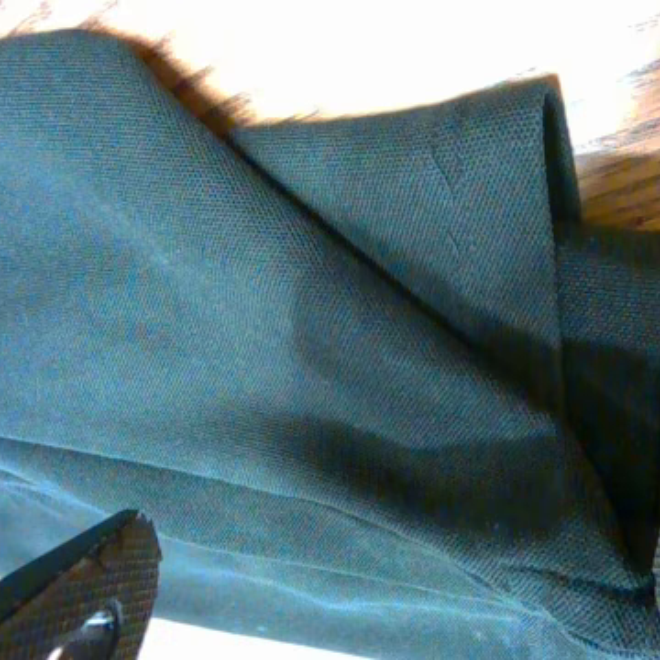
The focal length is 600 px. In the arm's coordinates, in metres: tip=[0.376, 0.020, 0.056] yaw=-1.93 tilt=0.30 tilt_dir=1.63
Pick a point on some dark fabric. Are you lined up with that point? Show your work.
Dark fabric: pixel (294, 338)
Going straight down, the gripper lands at: (460, 387)
Error right in the image: about -0.039 m
Error up in the image: about 0.005 m
Image right, in the arm's axes = (cos(yaw), sin(yaw)) = (cos(-1.93), sin(-1.93)) = (-0.352, -0.936)
Image up, in the arm's axes = (-sin(yaw), cos(yaw)) = (0.936, -0.352)
Move = error right * image right + error up * image up = -0.039 * (-0.352, -0.936) + 0.005 * (0.936, -0.352) = (0.018, 0.035) m
Target = tip + move = (0.376, 0.020) + (0.018, 0.035) = (0.394, 0.055) m
Length of the move = sqrt(0.018^2 + 0.035^2) = 0.039 m
Lined up (within 0.02 m)? 0.039 >= 0.02, so no
